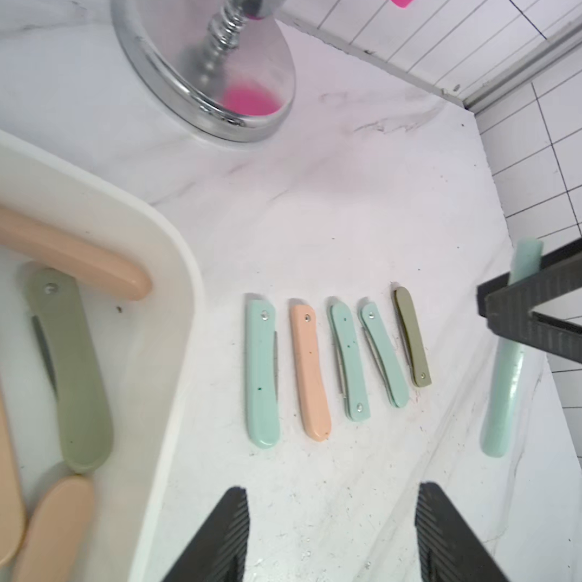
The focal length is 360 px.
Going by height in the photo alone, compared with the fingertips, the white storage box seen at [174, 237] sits higher.
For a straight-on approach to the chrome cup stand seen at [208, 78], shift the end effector 83 millimetres to the left and 99 millimetres up.
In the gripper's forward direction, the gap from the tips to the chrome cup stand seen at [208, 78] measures 252 millimetres.
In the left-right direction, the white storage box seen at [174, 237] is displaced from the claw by 71 millimetres to the left.
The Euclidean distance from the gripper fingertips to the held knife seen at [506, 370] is 110 millimetres.
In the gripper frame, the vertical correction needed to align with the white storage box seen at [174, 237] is 29 millimetres up.
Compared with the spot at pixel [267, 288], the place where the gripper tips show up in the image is lower.
